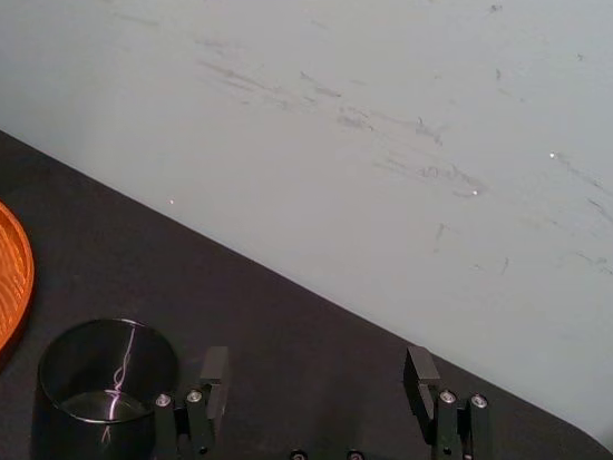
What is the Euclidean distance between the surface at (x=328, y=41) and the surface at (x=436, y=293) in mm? Roughly 241 mm
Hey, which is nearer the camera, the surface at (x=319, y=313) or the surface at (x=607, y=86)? The surface at (x=607, y=86)
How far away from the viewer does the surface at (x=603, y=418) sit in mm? Roughly 400 mm
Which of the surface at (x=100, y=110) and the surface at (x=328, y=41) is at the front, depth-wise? The surface at (x=328, y=41)
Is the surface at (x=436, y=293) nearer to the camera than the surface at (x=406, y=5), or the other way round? The surface at (x=406, y=5)
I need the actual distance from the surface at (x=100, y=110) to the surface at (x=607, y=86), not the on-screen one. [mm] Roughly 448 mm
